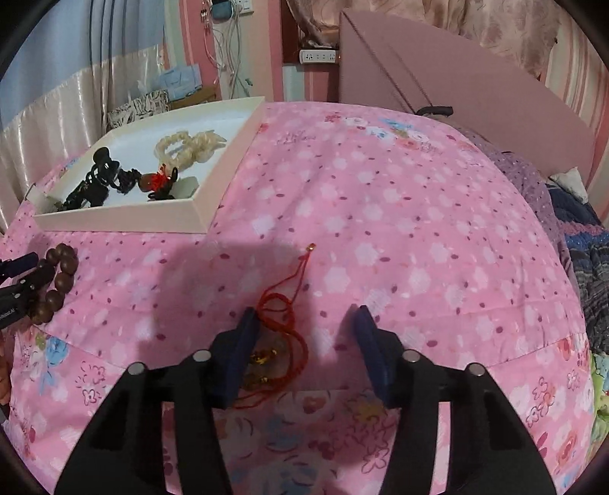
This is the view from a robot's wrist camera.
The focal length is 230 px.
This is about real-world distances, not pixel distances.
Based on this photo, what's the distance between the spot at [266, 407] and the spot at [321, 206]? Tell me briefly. Looks like 13.7cm.
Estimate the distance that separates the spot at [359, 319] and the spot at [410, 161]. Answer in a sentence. That's roughly 18.8cm.
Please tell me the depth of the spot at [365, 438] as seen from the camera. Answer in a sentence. I'd say 8.1cm.
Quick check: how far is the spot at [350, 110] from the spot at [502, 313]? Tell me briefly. Roughly 32.2cm in a straight line.
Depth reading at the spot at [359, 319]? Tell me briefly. Roughly 10.5cm from the viewpoint.
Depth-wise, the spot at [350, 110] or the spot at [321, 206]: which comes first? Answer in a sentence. The spot at [321, 206] is in front.
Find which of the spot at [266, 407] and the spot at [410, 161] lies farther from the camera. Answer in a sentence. The spot at [410, 161], it's more distant.
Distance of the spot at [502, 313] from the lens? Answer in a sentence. That's 11.3cm.
